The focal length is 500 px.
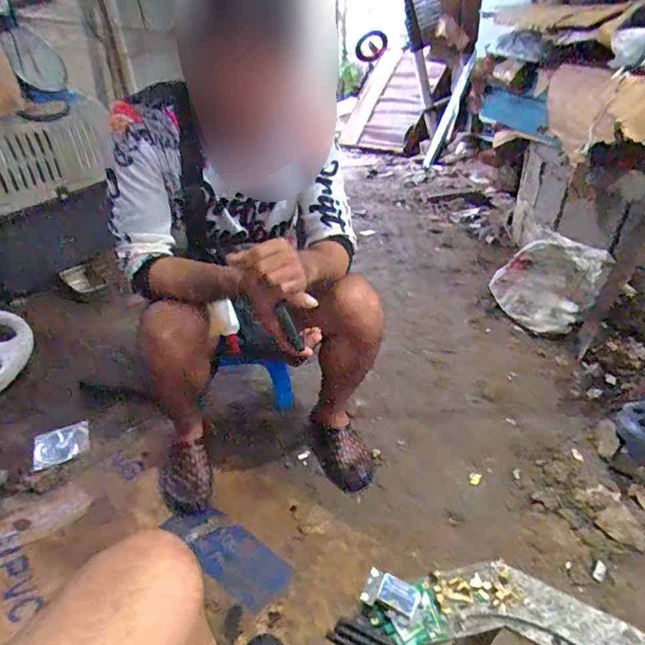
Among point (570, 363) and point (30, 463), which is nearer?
point (30, 463)

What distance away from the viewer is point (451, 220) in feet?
7.971

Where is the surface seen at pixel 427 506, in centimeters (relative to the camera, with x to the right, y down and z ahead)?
(23.9, 41.9, 113.6)

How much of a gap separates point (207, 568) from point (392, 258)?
4.762 ft

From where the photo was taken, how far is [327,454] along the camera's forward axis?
3.903 feet

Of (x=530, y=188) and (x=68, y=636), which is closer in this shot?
(x=68, y=636)

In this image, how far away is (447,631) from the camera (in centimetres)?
54.3

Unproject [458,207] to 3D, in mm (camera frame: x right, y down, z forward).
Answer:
(700, -590, 2565)

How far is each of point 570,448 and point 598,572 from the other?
14.43 inches

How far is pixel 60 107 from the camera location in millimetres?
1505

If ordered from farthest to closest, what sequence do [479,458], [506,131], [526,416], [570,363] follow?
1. [506,131]
2. [570,363]
3. [526,416]
4. [479,458]

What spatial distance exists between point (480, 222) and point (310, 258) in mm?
1782

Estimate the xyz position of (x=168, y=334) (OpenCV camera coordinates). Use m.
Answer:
(-0.312, 0.024, 1.010)

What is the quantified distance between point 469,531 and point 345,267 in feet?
2.082

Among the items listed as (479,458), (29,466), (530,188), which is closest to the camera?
(29,466)

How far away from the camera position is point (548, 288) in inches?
68.36

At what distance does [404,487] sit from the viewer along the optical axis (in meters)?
1.171

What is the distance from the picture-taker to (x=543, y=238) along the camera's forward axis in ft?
5.608

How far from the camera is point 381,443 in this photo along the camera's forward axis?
126.7 cm

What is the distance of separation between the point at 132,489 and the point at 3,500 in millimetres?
292

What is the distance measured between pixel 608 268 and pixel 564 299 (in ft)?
0.542

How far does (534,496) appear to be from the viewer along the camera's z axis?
1172 millimetres
